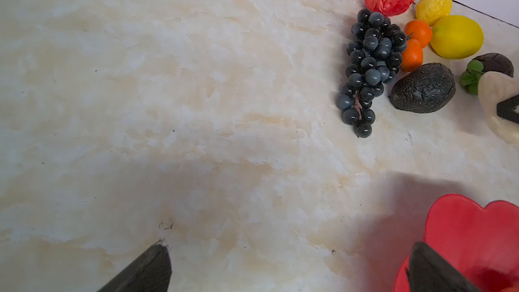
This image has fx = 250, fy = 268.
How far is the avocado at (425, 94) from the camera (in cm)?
31.1
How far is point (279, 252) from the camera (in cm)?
21.1
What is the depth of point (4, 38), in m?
0.214
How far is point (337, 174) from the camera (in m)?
0.262
